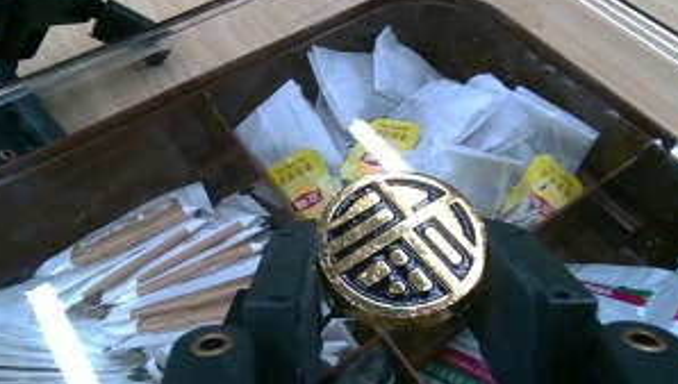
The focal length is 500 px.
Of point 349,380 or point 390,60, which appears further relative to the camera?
point 390,60

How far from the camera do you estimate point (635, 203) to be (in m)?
0.196

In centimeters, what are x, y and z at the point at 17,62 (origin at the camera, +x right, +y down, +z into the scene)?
(-13.8, -5.5, 21.9)

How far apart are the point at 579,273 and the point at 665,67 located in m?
0.180

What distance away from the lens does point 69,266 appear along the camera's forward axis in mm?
180

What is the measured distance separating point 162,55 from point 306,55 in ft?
0.429

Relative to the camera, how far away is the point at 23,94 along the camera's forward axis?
8.23 inches

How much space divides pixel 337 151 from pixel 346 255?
0.393ft

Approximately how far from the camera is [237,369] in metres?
0.062

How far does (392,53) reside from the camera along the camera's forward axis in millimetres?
234

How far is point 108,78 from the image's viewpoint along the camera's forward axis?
30.3 centimetres

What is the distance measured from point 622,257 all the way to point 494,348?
0.156 metres

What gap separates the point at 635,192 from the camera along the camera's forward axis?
7.63 inches

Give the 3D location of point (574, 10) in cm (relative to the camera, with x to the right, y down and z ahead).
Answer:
(15.1, -11.6, 31.8)

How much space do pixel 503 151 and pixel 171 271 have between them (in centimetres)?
13.7

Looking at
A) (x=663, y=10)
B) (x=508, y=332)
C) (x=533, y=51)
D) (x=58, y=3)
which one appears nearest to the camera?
(x=508, y=332)

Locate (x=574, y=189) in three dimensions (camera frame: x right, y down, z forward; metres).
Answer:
(0.099, -0.001, 0.205)

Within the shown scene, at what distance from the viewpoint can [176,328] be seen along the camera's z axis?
0.520 ft

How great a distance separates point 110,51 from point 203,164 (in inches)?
4.53

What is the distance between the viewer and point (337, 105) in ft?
0.704

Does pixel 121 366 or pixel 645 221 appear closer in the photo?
pixel 121 366

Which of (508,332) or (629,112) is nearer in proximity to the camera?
(508,332)

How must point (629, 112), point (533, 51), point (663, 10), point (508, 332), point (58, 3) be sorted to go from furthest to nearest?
point (663, 10) → point (58, 3) → point (533, 51) → point (629, 112) → point (508, 332)
